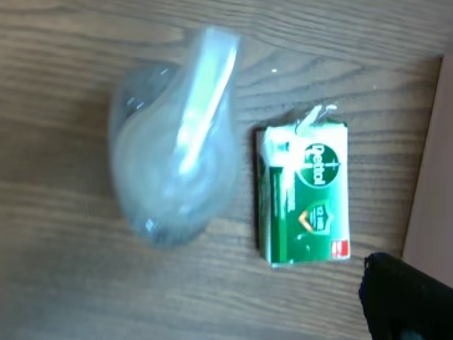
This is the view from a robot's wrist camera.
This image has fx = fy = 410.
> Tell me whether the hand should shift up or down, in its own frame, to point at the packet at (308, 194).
Down
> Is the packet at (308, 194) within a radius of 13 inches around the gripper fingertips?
Yes
